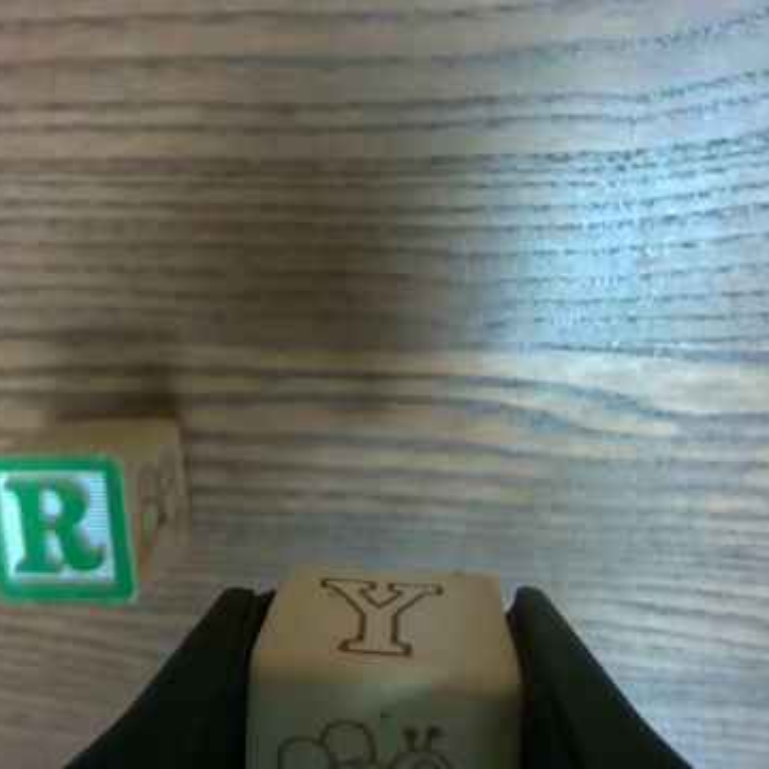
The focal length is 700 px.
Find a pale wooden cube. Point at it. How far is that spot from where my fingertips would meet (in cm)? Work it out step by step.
Where the fingertips would meet: pixel (358, 631), depth ≈ 9.5 cm
Pale wooden cube: pixel (385, 665), depth ≈ 7.6 cm
Forward = object depth - fingertip depth = 7.6 - 9.5 = -1.9 cm
Right of the fingertips ≈ 0.3 cm
Down from the fingertips ≈ -0.3 cm
Distance = √(forward² + right² + down²) = √((-1.9)² + 0.3² + (-0.3)²) = 1.9 cm
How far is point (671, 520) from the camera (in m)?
0.149
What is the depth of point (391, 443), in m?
0.153
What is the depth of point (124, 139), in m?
0.149
